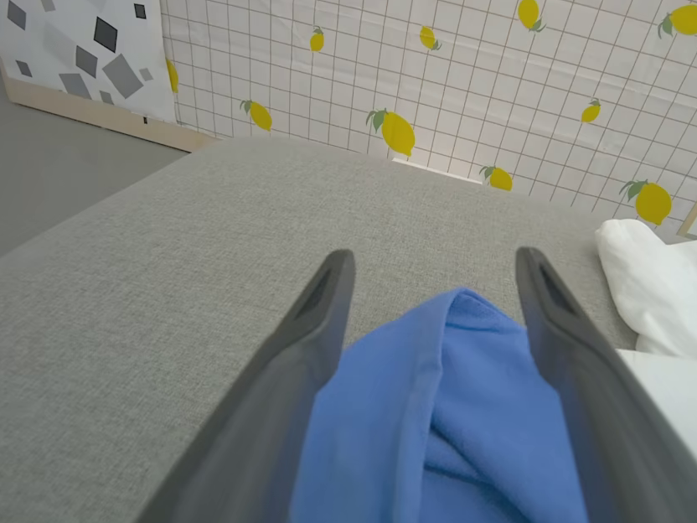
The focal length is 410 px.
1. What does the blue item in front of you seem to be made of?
It seems to be made of soft fabric.
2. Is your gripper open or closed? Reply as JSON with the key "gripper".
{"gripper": "open"}
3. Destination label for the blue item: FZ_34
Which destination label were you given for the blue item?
The destination label for the blue item is FZ_34.
4. Report the depth value at the lemon-patterned panel located at 471,55. Answer in millimetres.
Around 769 millimetres.
5. What is the depth value of the spot located at 445,432, in millimetres?
Around 176 millimetres.
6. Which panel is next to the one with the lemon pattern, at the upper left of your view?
A white panel with grey and black diamond shapes is next to the lemon-patterned panel.
7. Guess how far the spot at 134,377 is from the lens. Answer in millimetres.
Around 214 millimetres.
8. What depth would a depth sensor at the camera report for the spot at 133,266, in millimetres?
Around 280 millimetres.
